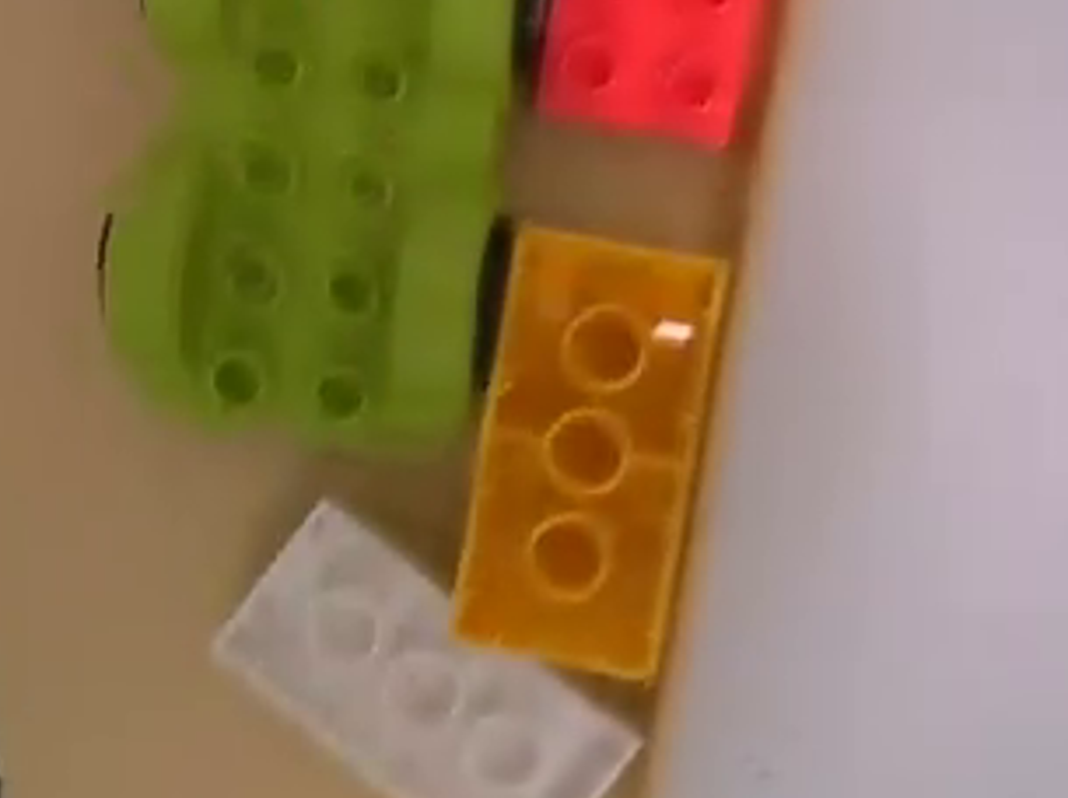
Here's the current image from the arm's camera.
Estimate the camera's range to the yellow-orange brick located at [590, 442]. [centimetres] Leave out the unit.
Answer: 20.4
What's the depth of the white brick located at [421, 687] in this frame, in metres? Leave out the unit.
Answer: 0.218
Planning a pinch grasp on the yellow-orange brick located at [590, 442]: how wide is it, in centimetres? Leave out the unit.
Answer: 3.3
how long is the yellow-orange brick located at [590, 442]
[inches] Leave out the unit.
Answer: 2.5
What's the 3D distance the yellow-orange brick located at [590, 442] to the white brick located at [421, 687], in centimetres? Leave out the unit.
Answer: 5.1
